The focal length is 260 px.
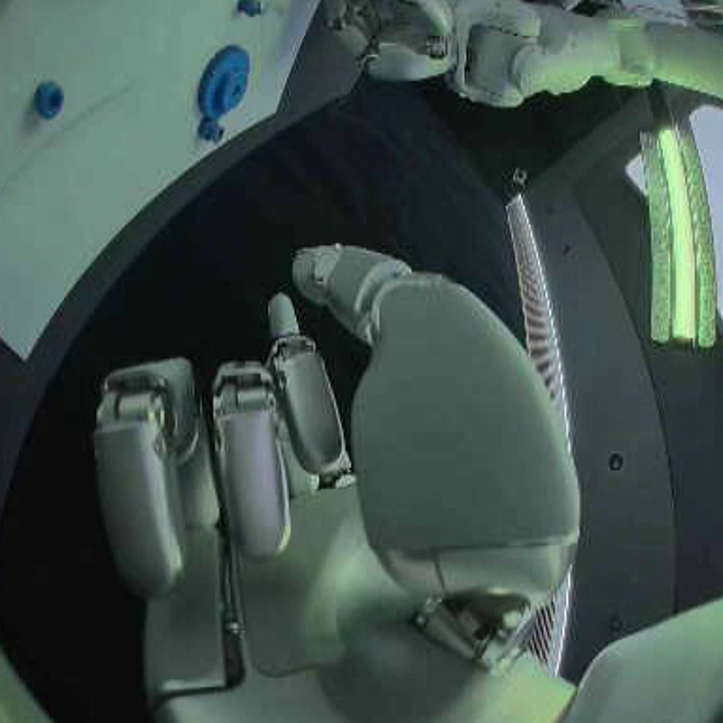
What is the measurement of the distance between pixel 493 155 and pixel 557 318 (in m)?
1.690

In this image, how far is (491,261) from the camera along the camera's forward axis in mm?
1624

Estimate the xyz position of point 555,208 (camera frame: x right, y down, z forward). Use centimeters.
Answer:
(174.6, -106.0, 171.5)

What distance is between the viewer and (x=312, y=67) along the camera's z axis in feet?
1.001

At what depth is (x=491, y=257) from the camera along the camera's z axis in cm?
164.1

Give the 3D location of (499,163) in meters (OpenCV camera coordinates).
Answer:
(1.494, -1.681, 2.168)

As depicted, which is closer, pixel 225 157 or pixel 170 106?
pixel 170 106

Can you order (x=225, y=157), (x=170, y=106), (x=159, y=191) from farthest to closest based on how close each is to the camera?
(x=225, y=157) → (x=159, y=191) → (x=170, y=106)

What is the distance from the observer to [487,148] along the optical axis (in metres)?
2.123

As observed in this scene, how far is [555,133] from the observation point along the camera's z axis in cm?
168.4

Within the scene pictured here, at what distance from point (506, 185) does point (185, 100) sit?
3.082 meters

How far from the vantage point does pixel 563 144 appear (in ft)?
5.585

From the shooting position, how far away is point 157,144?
5.54 inches

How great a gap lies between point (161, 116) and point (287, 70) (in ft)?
0.689

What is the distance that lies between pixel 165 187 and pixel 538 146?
121.78 inches

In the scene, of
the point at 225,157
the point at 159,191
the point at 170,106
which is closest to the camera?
the point at 170,106

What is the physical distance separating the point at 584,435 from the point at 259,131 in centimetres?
164.5

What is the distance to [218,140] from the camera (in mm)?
193

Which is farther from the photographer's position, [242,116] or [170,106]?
[242,116]

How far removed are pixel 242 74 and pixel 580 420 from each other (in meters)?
1.665

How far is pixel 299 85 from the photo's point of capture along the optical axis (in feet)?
1.050

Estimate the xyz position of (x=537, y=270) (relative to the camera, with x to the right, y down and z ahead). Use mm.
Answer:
(1409, -559, 1703)

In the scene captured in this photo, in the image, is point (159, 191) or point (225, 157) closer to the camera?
point (159, 191)
